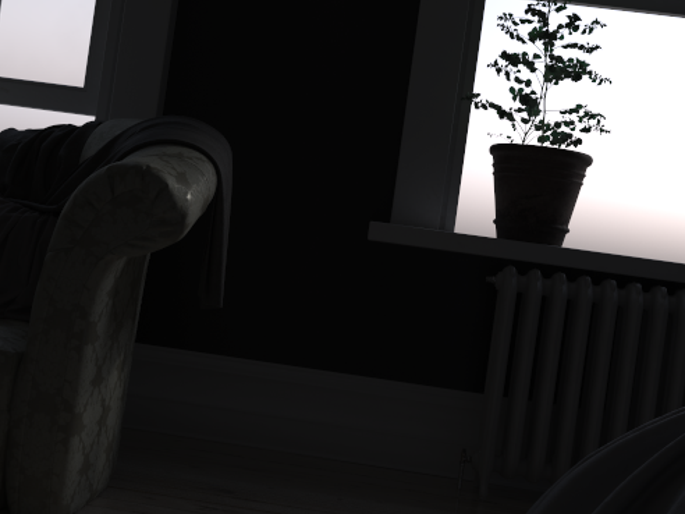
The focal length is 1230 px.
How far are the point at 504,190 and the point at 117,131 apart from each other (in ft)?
4.73

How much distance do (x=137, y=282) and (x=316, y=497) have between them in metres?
0.96

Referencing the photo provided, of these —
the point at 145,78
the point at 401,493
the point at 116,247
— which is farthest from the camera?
the point at 145,78

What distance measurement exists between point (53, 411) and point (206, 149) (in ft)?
2.81

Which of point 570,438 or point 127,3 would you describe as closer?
point 570,438

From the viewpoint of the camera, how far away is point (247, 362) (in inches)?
188

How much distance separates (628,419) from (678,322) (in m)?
0.43

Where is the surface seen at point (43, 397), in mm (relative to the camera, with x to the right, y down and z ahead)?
(-758, 357, 3102)

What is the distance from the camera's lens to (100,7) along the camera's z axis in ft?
15.5

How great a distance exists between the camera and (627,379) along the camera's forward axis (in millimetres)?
4351

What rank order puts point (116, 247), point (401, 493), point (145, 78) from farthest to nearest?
point (145, 78)
point (401, 493)
point (116, 247)

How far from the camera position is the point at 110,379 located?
11.1ft

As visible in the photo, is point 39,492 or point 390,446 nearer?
point 39,492

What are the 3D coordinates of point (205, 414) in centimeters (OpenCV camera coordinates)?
(-53, 60, 474)

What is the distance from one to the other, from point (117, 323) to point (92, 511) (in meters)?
0.51

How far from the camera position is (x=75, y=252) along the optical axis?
10.2 ft

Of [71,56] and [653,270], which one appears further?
[71,56]

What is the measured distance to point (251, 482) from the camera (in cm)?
404

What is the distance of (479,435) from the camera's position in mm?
4556

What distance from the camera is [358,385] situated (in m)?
4.74

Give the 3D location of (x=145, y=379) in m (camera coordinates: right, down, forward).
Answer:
(-0.76, 0.48, 4.76)

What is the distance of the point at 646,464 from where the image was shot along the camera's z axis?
6.58 feet

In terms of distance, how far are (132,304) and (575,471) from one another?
171 centimetres
